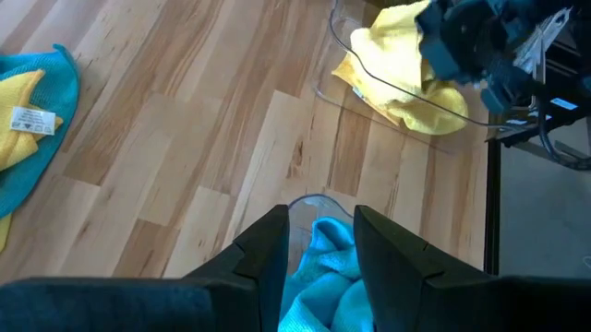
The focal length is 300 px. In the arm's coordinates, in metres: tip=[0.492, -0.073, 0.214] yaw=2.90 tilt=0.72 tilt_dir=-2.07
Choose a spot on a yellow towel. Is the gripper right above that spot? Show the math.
Yellow towel: pixel (384, 44)
Spot straight below the gripper: (261, 256)
Gap right in the picture ≈ 0.124 m
Gap up in the picture ≈ 0.235 m
Picture right, in the arm's axes = (cos(yaw), sin(yaw)) = (cos(2.90), sin(2.90)) = (-0.971, 0.239)
Picture up, in the arm's axes = (-sin(yaw), cos(yaw)) = (-0.239, -0.971)
Move = gap right × picture right + gap up × picture up = 0.124 × (-0.971, 0.239) + 0.235 × (-0.239, -0.971) = (-0.177, -0.199) m
Target = tip + move = (0.492, -0.073) + (-0.177, -0.199) = (0.315, -0.272) m
Length of the move = √((-0.177)² + (-0.199)²) = 0.266 m
Lined up (within 0.02 m)? 0.266 ≥ 0.02, so no
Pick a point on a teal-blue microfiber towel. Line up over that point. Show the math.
Teal-blue microfiber towel: pixel (54, 97)
Spot straight below the gripper: (261, 256)
Gap right in the picture ≈ -0.219 m
Gap up in the picture ≈ 0.151 m
Picture right, in the arm's axes = (cos(yaw), sin(yaw)) = (cos(2.90), sin(2.90)) = (-0.971, 0.239)
Picture up, in the arm's axes = (-sin(yaw), cos(yaw)) = (-0.239, -0.971)
Move = gap right × picture right + gap up × picture up = -0.219 × (-0.971, 0.239) + 0.151 × (-0.239, -0.971) = (0.177, -0.199) m
Target = tip + move = (0.492, -0.073) + (0.177, -0.199) = (0.669, -0.272) m
Length of the move = √(0.177² + (-0.199)²) = 0.266 m
Lined up before moving (within 0.02 m)? 0.266 ≥ 0.02, so no
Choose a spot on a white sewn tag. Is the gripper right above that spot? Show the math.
White sewn tag: pixel (33, 121)
Spot straight below the gripper: (261, 256)
Gap right in the picture ≈ -0.215 m
Gap up in the picture ≈ 0.111 m
Picture right, in the arm's axes = (cos(yaw), sin(yaw)) = (cos(2.90), sin(2.90)) = (-0.971, 0.239)
Picture up, in the arm's axes = (-sin(yaw), cos(yaw)) = (-0.239, -0.971)
Move = gap right × picture right + gap up × picture up = -0.215 × (-0.971, 0.239) + 0.111 × (-0.239, -0.971) = (0.182, -0.159) m
Target = tip + move = (0.492, -0.073) + (0.182, -0.159) = (0.674, -0.232) m
Length of the move = √(0.182² + (-0.159)²) = 0.242 m
Lined up (within 0.02 m)? 0.242 ≥ 0.02, so no
